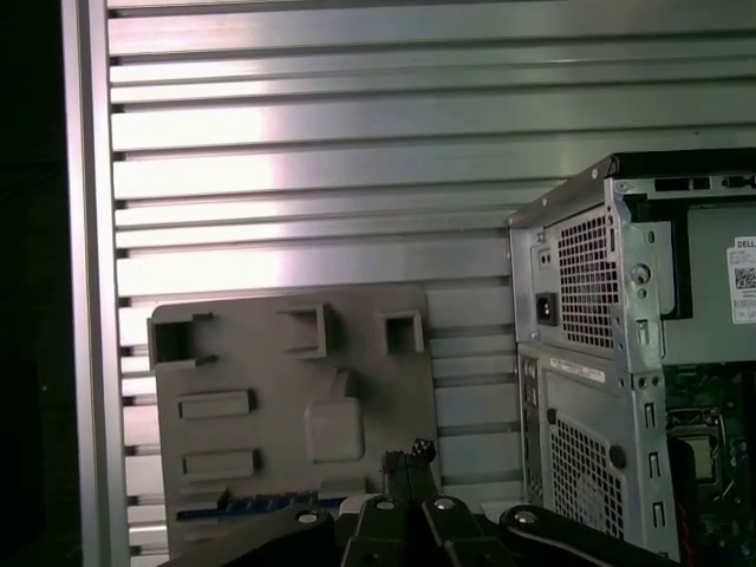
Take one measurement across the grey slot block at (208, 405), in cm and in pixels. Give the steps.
True size ~ 5.5 cm
Opposite edges: (178, 408), (249, 402)
Size in pixels = sqrt((249 - 178)**2 + (408 - 402)**2) = 71 px
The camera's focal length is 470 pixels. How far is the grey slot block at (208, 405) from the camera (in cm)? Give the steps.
Distance = focal length * true size / size in pixels = 470 * 5.5 / 71 = 36.4 cm
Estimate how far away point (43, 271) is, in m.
1.187
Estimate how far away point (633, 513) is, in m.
0.213
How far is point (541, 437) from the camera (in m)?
0.323
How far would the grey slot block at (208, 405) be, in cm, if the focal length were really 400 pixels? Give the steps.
Distance = focal length * true size / size in pixels = 400 * 5.5 / 71 = 31.0 cm
